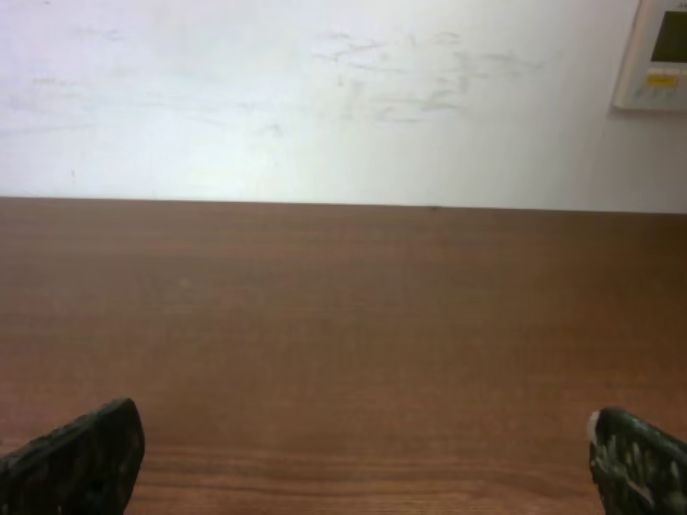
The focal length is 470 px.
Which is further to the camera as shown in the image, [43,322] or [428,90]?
[428,90]

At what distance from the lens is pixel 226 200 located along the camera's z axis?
0.64 m

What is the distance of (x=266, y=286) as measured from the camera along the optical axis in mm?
456

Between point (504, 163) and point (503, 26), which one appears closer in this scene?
point (503, 26)

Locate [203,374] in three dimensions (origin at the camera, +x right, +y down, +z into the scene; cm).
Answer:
(-10.3, 8.7, 35.1)

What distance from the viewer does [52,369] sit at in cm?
35.5

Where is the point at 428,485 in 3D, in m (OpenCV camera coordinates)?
(0.050, 0.135, 0.271)

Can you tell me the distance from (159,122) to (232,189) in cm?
11.9

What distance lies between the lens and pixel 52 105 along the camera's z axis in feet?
1.91

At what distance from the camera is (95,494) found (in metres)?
0.08

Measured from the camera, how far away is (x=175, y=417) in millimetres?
316

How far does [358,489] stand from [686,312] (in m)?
0.36

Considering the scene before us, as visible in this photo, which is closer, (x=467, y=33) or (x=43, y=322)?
(x=43, y=322)

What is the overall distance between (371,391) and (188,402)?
0.419 ft

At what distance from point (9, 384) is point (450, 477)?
313 mm

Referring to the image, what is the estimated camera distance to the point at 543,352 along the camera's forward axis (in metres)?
0.37

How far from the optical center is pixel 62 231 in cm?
55.7

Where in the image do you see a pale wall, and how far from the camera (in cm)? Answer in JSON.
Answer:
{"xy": [275, 86], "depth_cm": 56.2}
